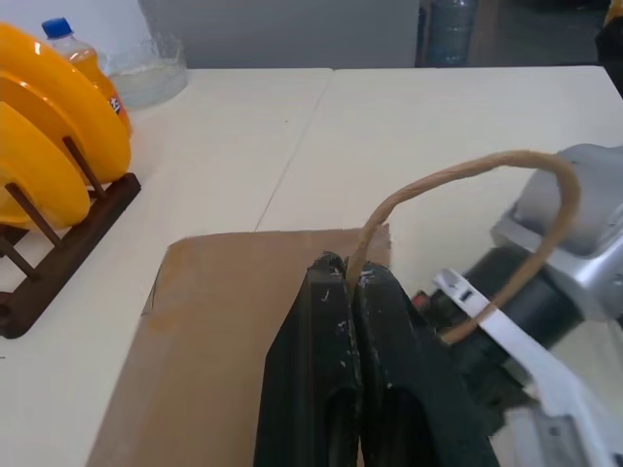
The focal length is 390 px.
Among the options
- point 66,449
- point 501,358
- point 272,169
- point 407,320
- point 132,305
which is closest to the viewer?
point 407,320

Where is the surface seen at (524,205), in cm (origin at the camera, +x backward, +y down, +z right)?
(-17.9, -1.4, 9.9)

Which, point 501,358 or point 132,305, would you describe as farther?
point 132,305

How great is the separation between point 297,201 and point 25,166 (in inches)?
9.41

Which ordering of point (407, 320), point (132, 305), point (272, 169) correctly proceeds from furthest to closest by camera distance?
point (272, 169) > point (132, 305) > point (407, 320)

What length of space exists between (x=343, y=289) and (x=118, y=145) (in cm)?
39.4

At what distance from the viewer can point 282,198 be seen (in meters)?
0.413

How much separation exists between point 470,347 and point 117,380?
252 mm

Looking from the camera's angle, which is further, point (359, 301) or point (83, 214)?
point (83, 214)

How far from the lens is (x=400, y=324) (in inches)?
2.57

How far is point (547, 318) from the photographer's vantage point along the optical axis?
0.166 metres

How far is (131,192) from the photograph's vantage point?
0.452m

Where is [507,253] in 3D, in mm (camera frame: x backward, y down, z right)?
(-184, 8, 94)

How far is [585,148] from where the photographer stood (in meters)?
0.176

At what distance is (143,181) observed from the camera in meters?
0.481

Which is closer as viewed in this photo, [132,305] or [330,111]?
[132,305]

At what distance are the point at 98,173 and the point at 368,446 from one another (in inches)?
17.72

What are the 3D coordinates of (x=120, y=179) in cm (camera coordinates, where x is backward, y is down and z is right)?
(-45.5, -6.8, -22.7)

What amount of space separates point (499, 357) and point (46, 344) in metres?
0.340

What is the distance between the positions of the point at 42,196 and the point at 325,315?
0.366m

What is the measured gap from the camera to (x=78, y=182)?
344 millimetres

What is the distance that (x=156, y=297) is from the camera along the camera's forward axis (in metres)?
0.332

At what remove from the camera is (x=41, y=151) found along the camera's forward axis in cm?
30.9
